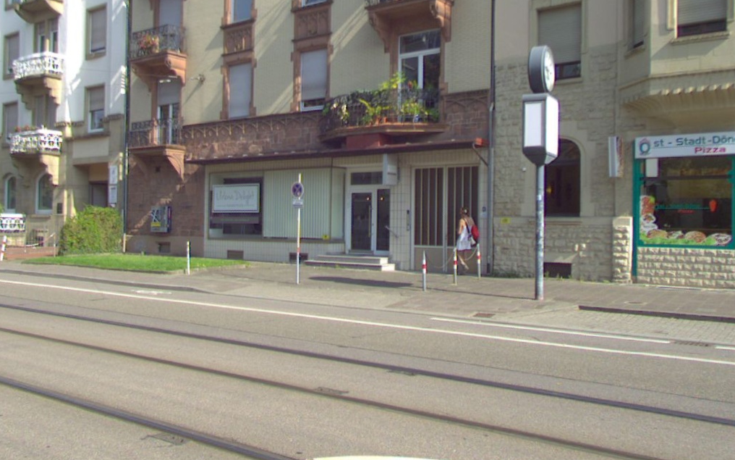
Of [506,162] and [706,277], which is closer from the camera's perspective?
[706,277]

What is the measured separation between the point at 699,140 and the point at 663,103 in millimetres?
1160

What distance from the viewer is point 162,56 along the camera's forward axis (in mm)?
26942

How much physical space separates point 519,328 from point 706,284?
22.9 feet

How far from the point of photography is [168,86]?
28358 mm

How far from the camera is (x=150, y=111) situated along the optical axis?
94.1ft

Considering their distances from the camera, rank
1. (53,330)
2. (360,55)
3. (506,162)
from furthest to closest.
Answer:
(360,55) > (506,162) > (53,330)

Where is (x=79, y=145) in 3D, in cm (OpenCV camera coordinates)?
(-1296, -369, 3110)

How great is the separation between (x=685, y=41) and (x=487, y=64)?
5324 mm

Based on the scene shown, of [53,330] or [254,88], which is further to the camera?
[254,88]

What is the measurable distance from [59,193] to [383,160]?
1752 cm

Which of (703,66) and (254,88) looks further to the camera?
(254,88)

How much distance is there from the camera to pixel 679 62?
16.9 m

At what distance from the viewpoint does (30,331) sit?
9266 millimetres

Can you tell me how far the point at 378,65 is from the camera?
22557mm

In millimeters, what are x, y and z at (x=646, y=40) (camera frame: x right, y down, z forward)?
(6348, -4227, 17307)

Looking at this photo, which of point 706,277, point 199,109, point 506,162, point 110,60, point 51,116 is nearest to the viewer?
point 706,277

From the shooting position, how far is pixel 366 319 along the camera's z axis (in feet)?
42.2

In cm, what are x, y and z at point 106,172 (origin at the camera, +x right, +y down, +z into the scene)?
(-1174, -248, 3138)

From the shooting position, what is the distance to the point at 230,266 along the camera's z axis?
2192 cm

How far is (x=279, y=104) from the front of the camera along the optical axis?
2479 centimetres

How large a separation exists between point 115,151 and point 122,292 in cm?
1456

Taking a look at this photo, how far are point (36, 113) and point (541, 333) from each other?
2920cm
